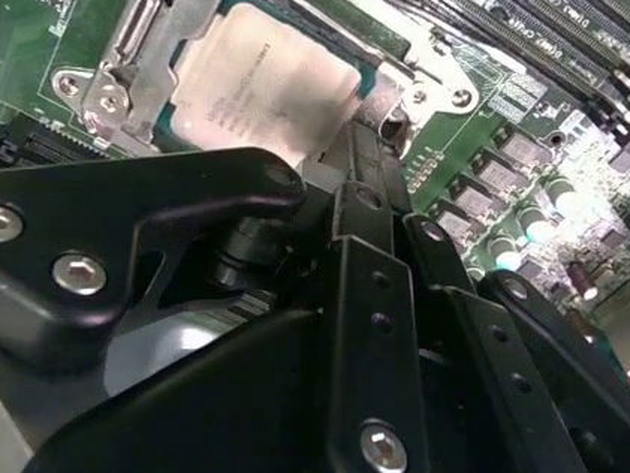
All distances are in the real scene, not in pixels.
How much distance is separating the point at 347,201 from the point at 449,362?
38 mm

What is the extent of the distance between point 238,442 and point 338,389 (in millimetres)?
12

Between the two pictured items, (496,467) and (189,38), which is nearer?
(496,467)

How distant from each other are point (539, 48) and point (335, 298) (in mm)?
107

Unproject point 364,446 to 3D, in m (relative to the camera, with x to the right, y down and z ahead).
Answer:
(0.005, 0.022, 0.065)

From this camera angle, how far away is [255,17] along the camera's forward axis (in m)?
0.145

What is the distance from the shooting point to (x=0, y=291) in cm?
6.6

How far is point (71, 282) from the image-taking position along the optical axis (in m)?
0.069

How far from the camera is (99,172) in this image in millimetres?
87

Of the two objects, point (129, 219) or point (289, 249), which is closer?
point (129, 219)

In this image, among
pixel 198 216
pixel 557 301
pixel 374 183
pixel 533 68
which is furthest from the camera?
pixel 557 301

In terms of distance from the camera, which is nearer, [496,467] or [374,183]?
[496,467]

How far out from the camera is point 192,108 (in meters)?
0.160

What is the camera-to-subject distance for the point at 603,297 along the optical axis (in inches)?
8.17

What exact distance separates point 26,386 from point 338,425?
0.116ft

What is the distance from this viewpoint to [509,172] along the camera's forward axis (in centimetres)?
17.1

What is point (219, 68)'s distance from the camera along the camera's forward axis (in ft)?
0.503

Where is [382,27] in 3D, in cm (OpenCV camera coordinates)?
(1.8, -5.5, 15.1)

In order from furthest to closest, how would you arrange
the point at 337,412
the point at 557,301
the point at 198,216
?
1. the point at 557,301
2. the point at 198,216
3. the point at 337,412

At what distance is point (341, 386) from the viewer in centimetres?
7.0

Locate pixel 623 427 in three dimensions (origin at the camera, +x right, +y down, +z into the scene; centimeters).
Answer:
(4.9, 3.0, 9.5)

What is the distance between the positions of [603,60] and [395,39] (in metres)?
0.056

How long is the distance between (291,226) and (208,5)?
2.70 inches
